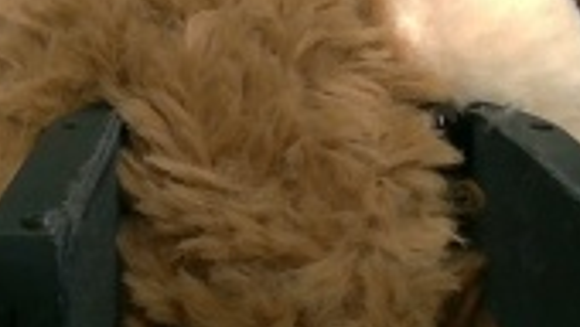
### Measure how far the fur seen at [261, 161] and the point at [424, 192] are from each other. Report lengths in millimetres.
21 mm

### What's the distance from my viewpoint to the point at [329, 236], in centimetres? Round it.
9 cm

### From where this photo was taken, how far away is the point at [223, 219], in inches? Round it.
4 in

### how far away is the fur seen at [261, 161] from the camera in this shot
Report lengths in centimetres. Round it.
9 cm

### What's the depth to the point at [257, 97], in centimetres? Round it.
10 cm

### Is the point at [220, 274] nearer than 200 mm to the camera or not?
yes

